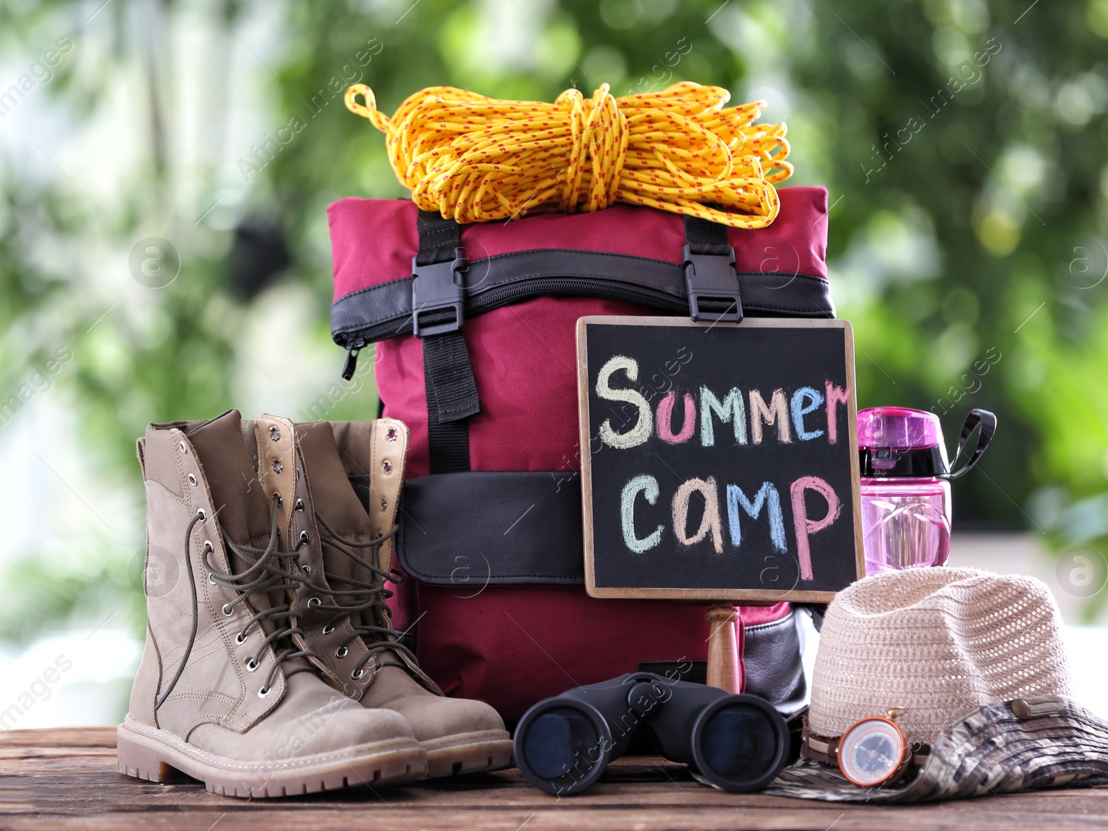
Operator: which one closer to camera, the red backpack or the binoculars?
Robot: the binoculars
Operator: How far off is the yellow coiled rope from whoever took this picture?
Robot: 1069 mm
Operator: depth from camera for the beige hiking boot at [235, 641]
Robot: 938 mm
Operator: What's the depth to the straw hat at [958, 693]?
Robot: 912 mm
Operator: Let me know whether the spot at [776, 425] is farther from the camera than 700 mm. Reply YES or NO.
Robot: YES
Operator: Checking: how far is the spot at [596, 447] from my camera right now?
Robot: 1036 mm
